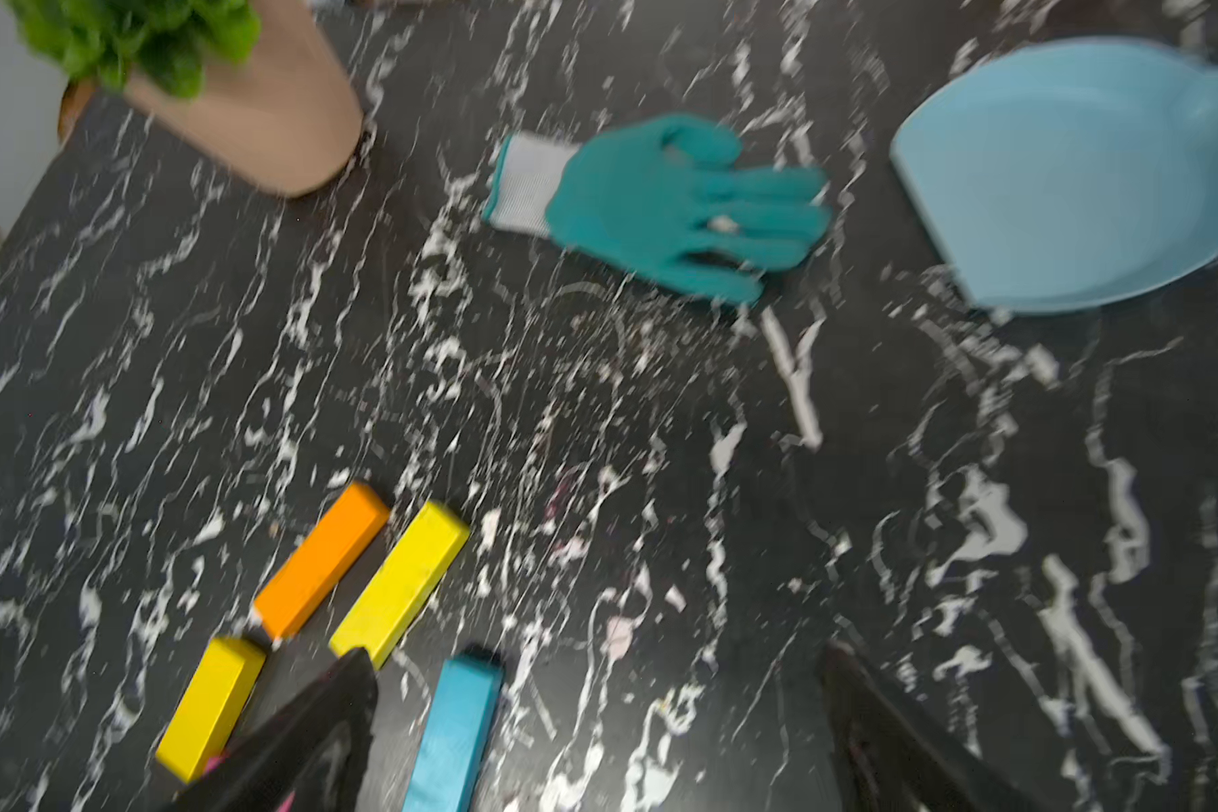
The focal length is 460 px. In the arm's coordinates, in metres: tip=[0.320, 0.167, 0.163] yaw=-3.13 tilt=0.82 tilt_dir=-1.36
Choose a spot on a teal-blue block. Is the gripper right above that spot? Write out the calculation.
Teal-blue block: at (455, 738)
Going straight down, the gripper lands at: (665, 619)
Offset right in the image ~ -0.106 m
Offset up in the image ~ -0.054 m
Image right, in the arm's axes = (cos(yaw), sin(yaw)) = (cos(-3.13), sin(-3.13)) = (-1.000, -0.012)
Image up, in the arm's axes = (-sin(yaw), cos(yaw)) = (0.012, -1.000)
Move = offset right * image right + offset up * image up = -0.106 * (-1.000, -0.012) + (-0.054) * (0.012, -1.000) = (0.105, 0.055) m
New position = tip + move = (0.320, 0.167) + (0.105, 0.055) = (0.425, 0.222) m
Distance to move = sqrt(0.105**2 + 0.055**2) = 0.119 m
Lined up (within 0.02 m)? 0.119 >= 0.02, so no
